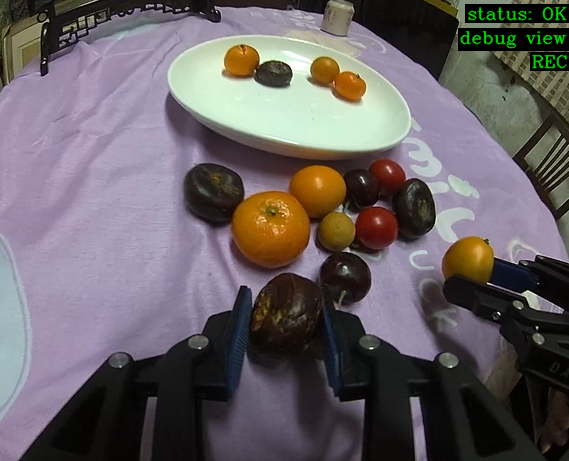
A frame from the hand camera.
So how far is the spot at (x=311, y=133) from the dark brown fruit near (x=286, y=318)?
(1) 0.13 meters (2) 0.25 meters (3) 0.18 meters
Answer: (3) 0.18 meters
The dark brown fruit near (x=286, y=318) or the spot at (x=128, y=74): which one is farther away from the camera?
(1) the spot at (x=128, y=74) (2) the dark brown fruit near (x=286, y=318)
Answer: (1) the spot at (x=128, y=74)
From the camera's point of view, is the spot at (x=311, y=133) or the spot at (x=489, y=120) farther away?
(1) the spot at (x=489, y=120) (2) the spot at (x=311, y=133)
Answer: (1) the spot at (x=489, y=120)
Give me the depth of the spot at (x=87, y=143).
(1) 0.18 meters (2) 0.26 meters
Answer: (1) 0.18 meters
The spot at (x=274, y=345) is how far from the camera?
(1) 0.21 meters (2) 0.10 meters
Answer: (2) 0.10 meters
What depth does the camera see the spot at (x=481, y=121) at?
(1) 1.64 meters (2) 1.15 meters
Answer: (2) 1.15 meters
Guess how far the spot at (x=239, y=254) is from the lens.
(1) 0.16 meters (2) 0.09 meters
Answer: (1) 0.16 meters
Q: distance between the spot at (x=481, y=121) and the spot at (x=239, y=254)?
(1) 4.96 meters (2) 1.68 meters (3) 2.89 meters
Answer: (2) 1.68 meters
